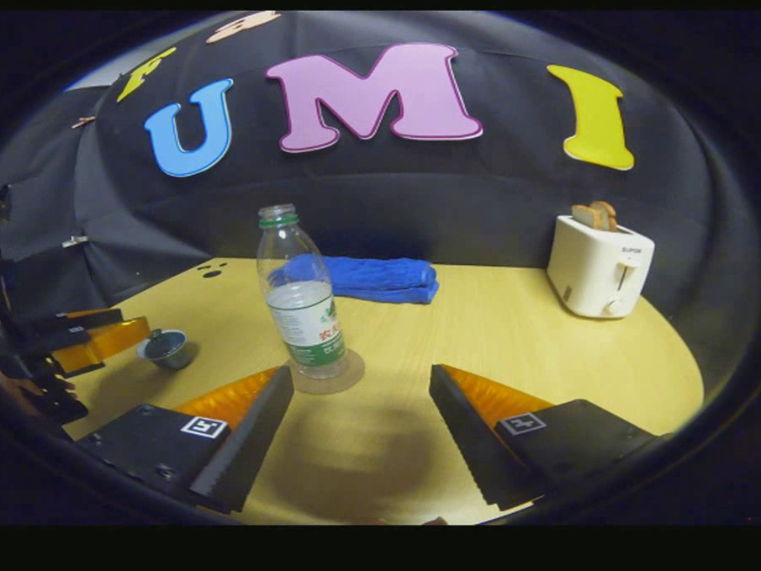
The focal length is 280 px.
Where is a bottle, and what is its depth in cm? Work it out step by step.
Pixel: (304, 306)
Opposite edges: (266, 303), (331, 284)
Span in the image = √((331 − 266)² + (303 − 284)²) = 68 px
True span ≈ 6.5 cm
Distance from the camera = focal length × true span ÷ span in the image = 280 × 6.5 ÷ 68 = 26.8 cm
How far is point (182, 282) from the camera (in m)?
0.712
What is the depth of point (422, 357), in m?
0.320
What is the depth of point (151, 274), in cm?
77.8
